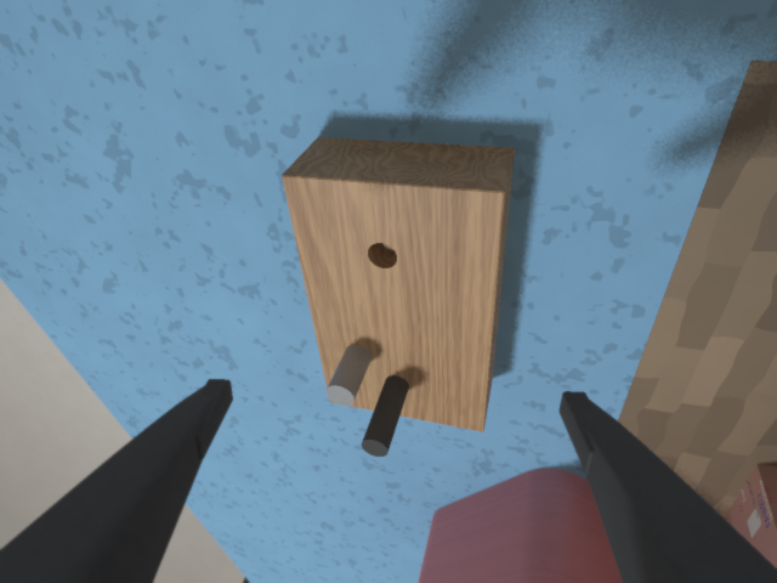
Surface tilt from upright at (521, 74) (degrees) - 90 degrees
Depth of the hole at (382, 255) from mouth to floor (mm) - 10 millimetres
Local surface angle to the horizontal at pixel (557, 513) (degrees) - 90 degrees
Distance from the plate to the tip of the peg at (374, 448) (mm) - 38 millimetres
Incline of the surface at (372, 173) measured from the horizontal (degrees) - 90 degrees
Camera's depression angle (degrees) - 48 degrees
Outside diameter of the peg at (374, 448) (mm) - 13 millimetres
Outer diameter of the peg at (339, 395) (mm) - 14 millimetres
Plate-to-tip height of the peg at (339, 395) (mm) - 26 millimetres
